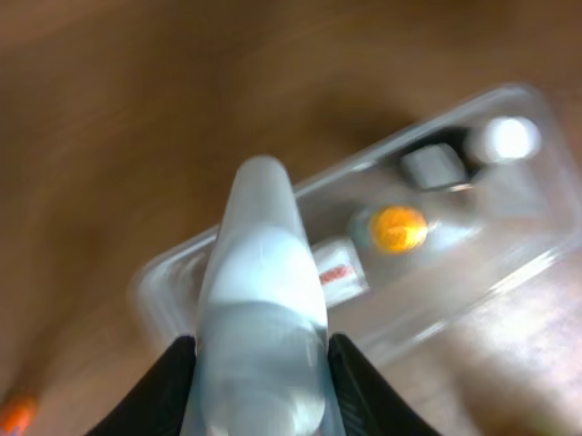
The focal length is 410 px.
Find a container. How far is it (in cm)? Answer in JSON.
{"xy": [516, 222], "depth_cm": 40.5}
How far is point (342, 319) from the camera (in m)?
0.38
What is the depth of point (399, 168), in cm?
38.9
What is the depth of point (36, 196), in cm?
34.4
